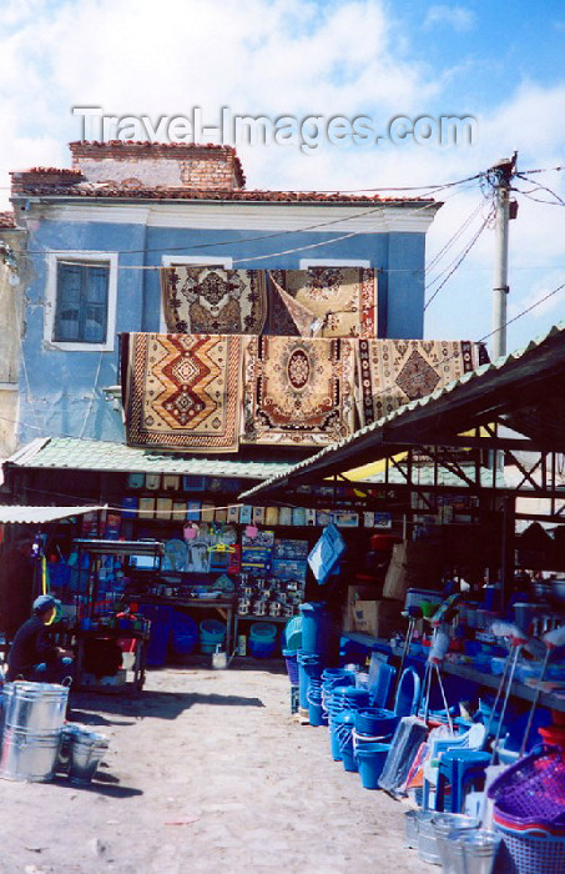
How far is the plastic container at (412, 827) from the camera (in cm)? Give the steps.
Opposite edges: (411, 809), (410, 849)
Actual size ≈ 27.2 cm
Apparent size = sqrt((411 - 410)^2 + (849 - 809)^2) = 40 px
Focal length ≈ 920 px
Depth = focal length * actual size / apparent size = 920 * 27.2 / 40 = 625.6 cm
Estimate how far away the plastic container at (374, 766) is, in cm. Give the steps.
Opposite edges: (379, 742), (368, 789)
Actual size ≈ 42.1 cm
Apparent size = sqrt((379 - 368)^2 + (789 - 742)^2) = 48 px
Depth = focal length * actual size / apparent size = 920 * 42.1 / 48 = 806.9 cm
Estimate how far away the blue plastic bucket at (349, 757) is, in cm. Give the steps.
Opposite edges: (347, 745), (351, 773)
Actual size ≈ 26.3 cm
Apparent size = sqrt((351 - 347)^2 + (773 - 745)^2) = 28 px
Depth = focal length * actual size / apparent size = 920 * 26.3 / 28 = 864.1 cm
